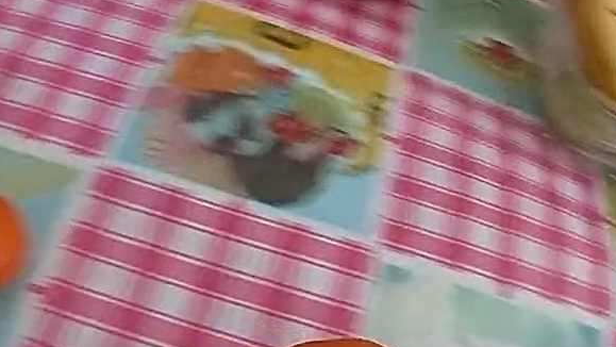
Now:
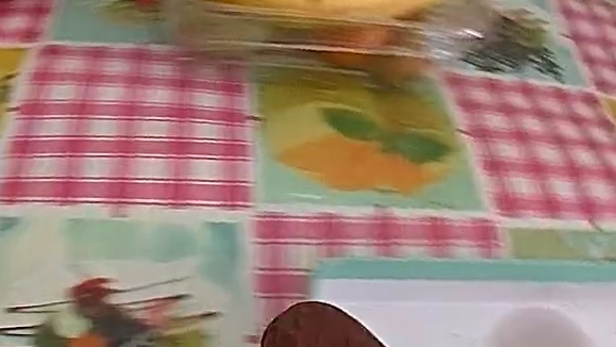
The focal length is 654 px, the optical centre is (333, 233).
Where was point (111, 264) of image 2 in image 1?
[492, 344]
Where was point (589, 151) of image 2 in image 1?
out of view
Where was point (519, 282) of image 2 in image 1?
out of view
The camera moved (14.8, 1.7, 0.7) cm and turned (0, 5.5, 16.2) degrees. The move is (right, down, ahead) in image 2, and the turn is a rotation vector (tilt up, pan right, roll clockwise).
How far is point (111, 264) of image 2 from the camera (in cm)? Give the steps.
Match in image 1: (492, 344)
Lens distortion: too large to triangulate
Depth by eye ≈ 27.0 cm
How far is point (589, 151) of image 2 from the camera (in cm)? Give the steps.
Match in image 1: out of view, so can't triangulate
Depth by eye ≈ 37.3 cm
